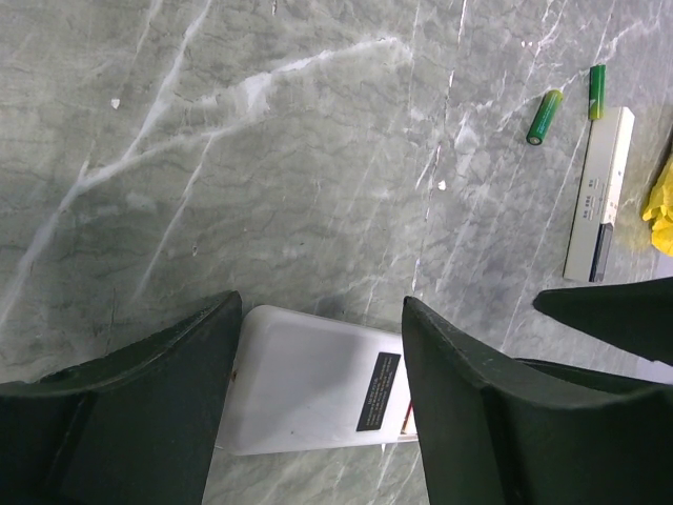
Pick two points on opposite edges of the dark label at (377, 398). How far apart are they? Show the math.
Real size ≈ 3.6 cm
Edges: (368, 430), (390, 353)
Size in the image = √((390 − 368)² + (430 − 353)²) = 80 px
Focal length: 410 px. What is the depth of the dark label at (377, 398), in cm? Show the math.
Depth = focal length × real size ÷ size in the image = 410 × 3.6 ÷ 80 = 18.4 cm
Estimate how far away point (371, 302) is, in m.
0.203
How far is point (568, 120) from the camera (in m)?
0.327
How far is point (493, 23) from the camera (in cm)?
23.8
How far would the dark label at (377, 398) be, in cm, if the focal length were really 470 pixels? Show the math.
Depth = focal length × real size ÷ size in the image = 470 × 3.6 ÷ 80 = 21.1 cm
